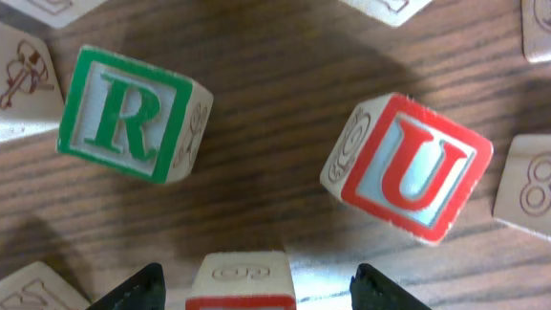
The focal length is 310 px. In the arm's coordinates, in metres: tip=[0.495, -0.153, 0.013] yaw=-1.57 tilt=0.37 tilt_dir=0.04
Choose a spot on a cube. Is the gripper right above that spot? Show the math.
Cube: at (241, 301)
Spot straight below the gripper: (252, 282)
Offset right in the image: about -0.002 m
Offset up in the image: about 0.002 m
Image right, in the arm's axes = (cos(yaw), sin(yaw)) = (cos(-1.57), sin(-1.57)) = (0.001, -1.000)
Image up, in the arm's axes = (-sin(yaw), cos(yaw)) = (1.000, 0.001)
Move = offset right * image right + offset up * image up = -0.002 * (0.001, -1.000) + 0.002 * (1.000, 0.001) = (0.002, 0.002) m
Target = tip + move = (0.495, -0.153) + (0.002, 0.002) = (0.497, -0.151) m
Length of the move = sqrt(0.002^2 + 0.002^2) = 0.003 m
Lined up (within 0.02 m)? 0.003 < 0.02, so yes
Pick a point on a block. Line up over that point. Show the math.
Block: at (409, 161)
Spot straight below the gripper: (252, 282)
Offset right in the image: about 0.039 m
Offset up in the image: about 0.038 m
Image right, in the arm's axes = (cos(yaw), sin(yaw)) = (cos(-1.57), sin(-1.57)) = (0.001, -1.000)
Image up, in the arm's axes = (-sin(yaw), cos(yaw)) = (1.000, 0.001)
Move = offset right * image right + offset up * image up = 0.039 * (0.001, -1.000) + 0.038 * (1.000, 0.001) = (0.038, -0.039) m
Target = tip + move = (0.495, -0.153) + (0.038, -0.039) = (0.533, -0.192) m
Length of the move = sqrt(0.038^2 + (-0.039)^2) = 0.054 m
Lined up already (within 0.02 m)? 0.054 >= 0.02, so no
